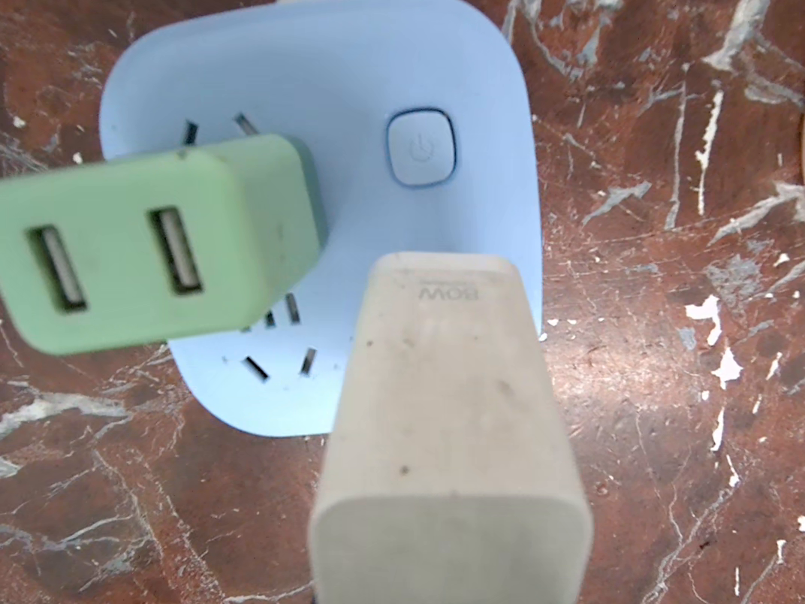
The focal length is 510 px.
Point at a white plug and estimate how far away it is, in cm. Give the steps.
Position in the image: (450, 539)
Opposite edges: (316, 499), (586, 499)
Size in the image = 586 - 316 = 270 px
True size ≈ 2.9 cm
Distance from the camera = focal length * true size / size in the image = 510 * 2.9 / 270 = 5.5 cm
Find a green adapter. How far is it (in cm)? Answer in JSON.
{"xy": [155, 248], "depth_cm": 7.5}
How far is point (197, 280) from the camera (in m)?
0.080
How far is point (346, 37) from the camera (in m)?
0.108
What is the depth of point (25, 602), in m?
0.196
